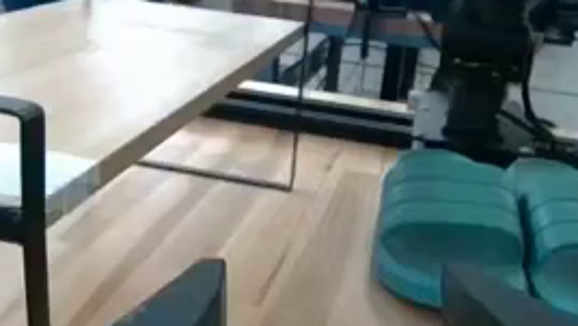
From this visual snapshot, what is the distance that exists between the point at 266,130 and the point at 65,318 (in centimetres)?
37.7

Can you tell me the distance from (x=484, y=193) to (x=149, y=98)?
0.909 feet

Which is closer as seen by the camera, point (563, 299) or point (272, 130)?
point (563, 299)

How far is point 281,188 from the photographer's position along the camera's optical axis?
0.577 m

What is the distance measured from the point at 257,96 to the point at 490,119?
250 millimetres

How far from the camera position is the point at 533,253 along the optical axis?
1.504 feet

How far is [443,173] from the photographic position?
0.525 meters

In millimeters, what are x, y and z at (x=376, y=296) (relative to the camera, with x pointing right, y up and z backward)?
(54, -83, -433)

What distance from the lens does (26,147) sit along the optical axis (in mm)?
194

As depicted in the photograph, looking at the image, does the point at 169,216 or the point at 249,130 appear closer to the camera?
the point at 169,216

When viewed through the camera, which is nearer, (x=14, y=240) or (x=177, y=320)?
(x=177, y=320)

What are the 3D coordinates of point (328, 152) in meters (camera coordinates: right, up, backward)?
(0.038, 0.010, -0.677)

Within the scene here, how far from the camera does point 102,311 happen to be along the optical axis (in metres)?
0.387

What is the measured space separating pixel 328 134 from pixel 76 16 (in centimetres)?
31.0

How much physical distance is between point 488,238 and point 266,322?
0.157 m

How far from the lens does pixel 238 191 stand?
569mm

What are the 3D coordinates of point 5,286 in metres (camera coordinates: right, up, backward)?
(-0.164, -0.071, -0.400)

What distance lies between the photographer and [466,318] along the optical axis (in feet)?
0.298

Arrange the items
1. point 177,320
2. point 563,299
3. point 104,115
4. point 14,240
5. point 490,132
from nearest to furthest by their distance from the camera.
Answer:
point 177,320
point 14,240
point 104,115
point 563,299
point 490,132

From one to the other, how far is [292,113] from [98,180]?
0.504 meters

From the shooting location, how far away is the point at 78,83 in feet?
1.100

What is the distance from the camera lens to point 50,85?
0.327 m

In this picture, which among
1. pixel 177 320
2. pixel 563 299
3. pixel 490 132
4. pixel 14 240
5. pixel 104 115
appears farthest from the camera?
pixel 490 132
